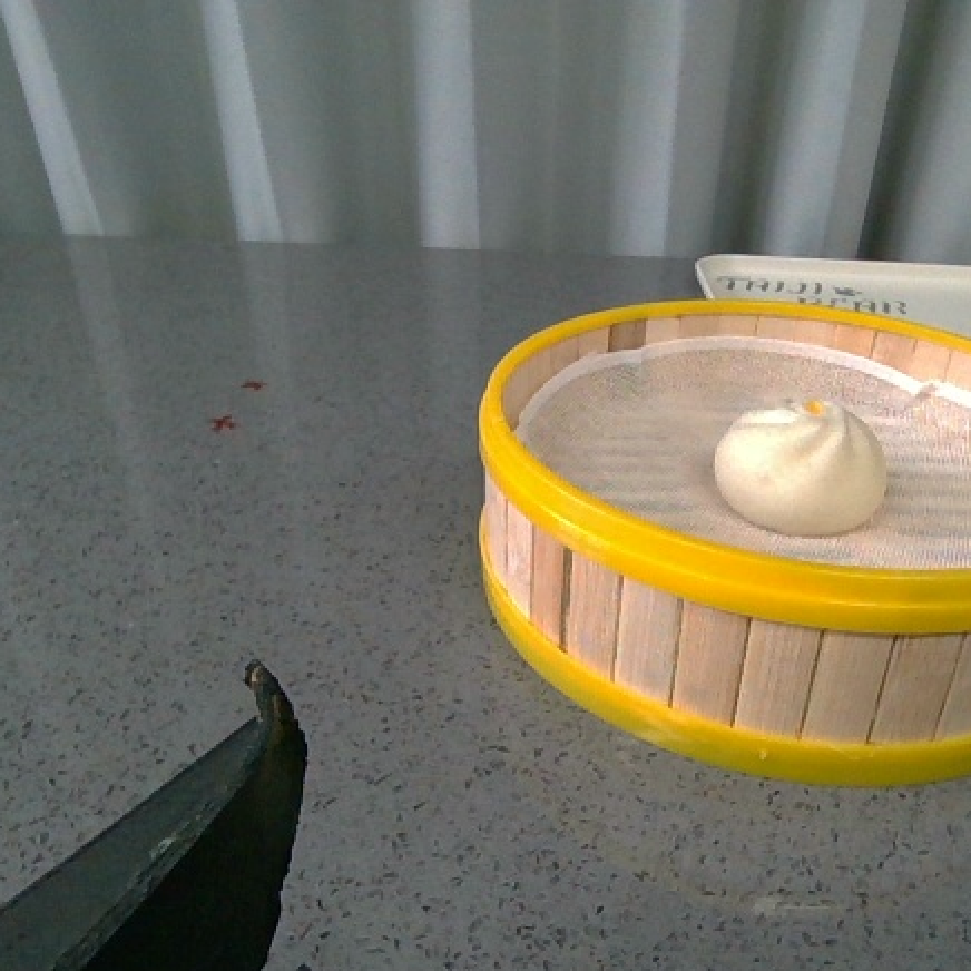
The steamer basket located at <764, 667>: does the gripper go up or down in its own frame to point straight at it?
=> down
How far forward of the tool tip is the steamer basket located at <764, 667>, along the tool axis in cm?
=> 10.0
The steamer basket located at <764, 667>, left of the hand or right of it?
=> right
